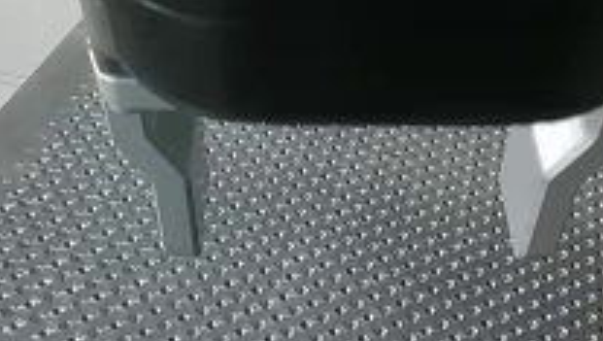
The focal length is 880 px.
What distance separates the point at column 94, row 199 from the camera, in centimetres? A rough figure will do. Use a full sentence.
The estimated depth of the point at column 94, row 199 from the camera is 67 cm.
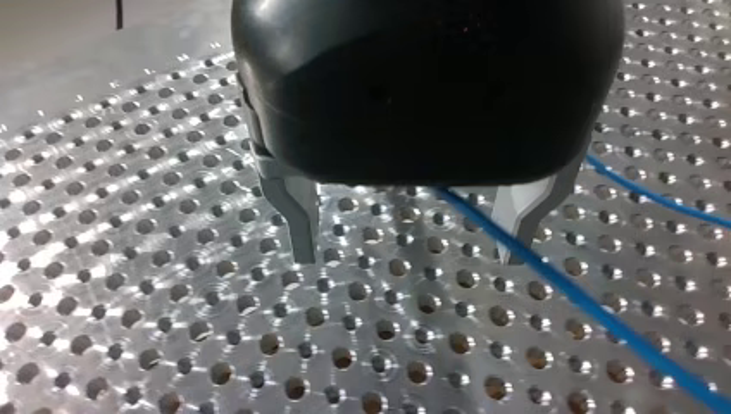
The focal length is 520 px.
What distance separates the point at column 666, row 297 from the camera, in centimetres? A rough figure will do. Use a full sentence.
The estimated depth of the point at column 666, row 297 from the camera is 21 cm.
